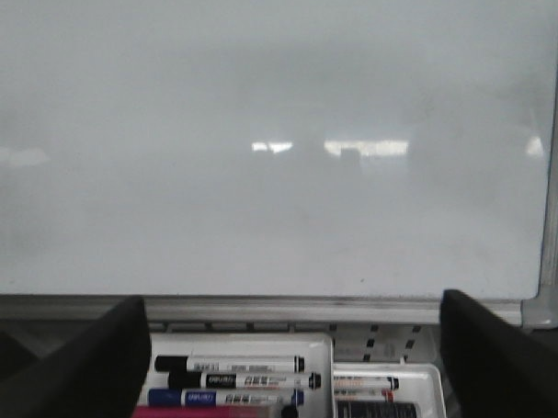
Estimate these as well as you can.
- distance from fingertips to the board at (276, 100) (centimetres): 19.0
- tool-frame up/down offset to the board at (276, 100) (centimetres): up 3.1
